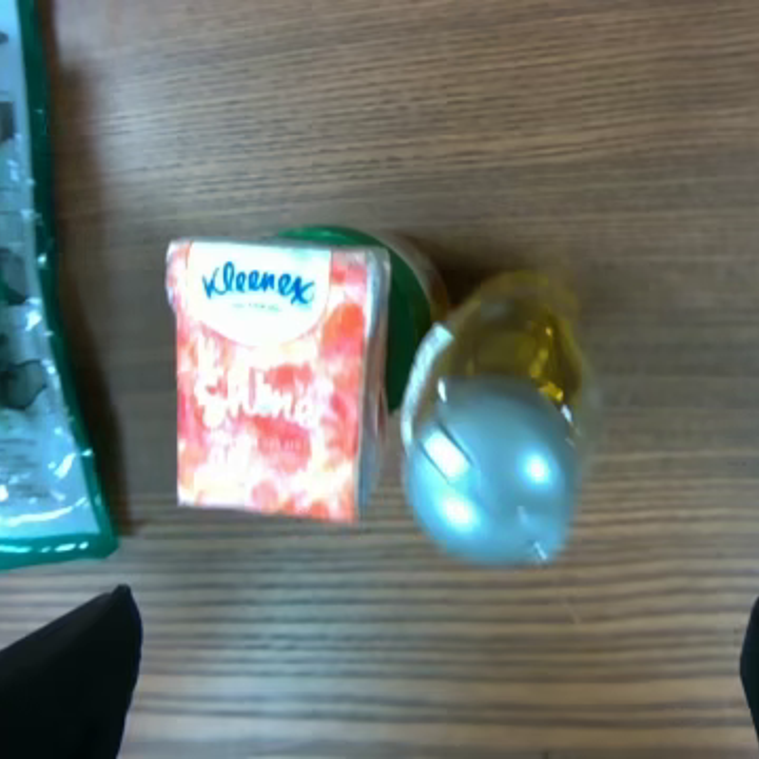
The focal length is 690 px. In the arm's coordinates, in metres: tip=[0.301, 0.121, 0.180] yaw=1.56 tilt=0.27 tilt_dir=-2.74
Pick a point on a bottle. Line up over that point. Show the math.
Bottle: pixel (500, 393)
Spot straight below the gripper: (456, 546)
Gap right in the image ~ 0.007 m
Gap up in the image ~ 0.027 m
Image right, in the arm's axes = (cos(yaw), sin(yaw)) = (cos(1.56), sin(1.56)) = (0.011, 1.000)
Image up, in the arm's axes = (-sin(yaw), cos(yaw)) = (-1.000, 0.011)
Move = gap right * image right + gap up * image up = 0.007 * (0.011, 1.000) + 0.027 * (-1.000, 0.011) = (-0.027, 0.007) m
New position = tip + move = (0.301, 0.121) + (-0.027, 0.007) = (0.274, 0.128) m
Length of the move = sqrt((-0.027)**2 + 0.007**2) = 0.028 m
Lined up before the move (within 0.02 m)? 0.028 >= 0.02, so no
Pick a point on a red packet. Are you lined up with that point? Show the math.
Red packet: pixel (281, 302)
Spot straight below the gripper: (456, 546)
Gap right in the image ~ -0.050 m
Gap up in the image ~ 0.039 m
Image right, in the arm's axes = (cos(yaw), sin(yaw)) = (cos(1.56), sin(1.56)) = (0.011, 1.000)
Image up, in the arm's axes = (-sin(yaw), cos(yaw)) = (-1.000, 0.011)
Move = gap right * image right + gap up * image up = -0.050 * (0.011, 1.000) + 0.039 * (-1.000, 0.011) = (-0.040, -0.050) m
New position = tip + move = (0.301, 0.121) + (-0.040, -0.050) = (0.261, 0.071) m
Length of the move = sqrt((-0.040)**2 + (-0.050)**2) = 0.064 m
Lined up (within 0.02 m)? 0.064 >= 0.02, so no
